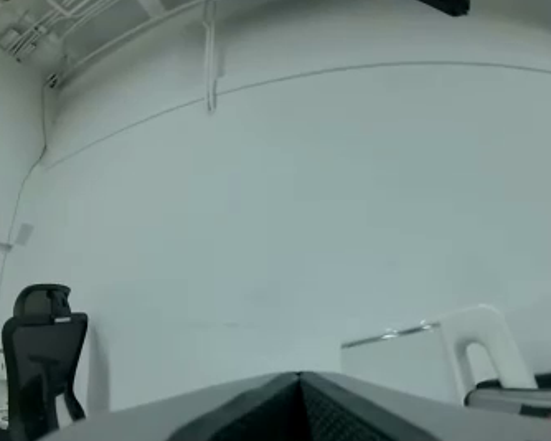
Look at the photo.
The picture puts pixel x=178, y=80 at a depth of 1.275 m.
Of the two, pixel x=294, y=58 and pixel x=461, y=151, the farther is pixel x=294, y=58.
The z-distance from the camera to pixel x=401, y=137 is 0.855 m.
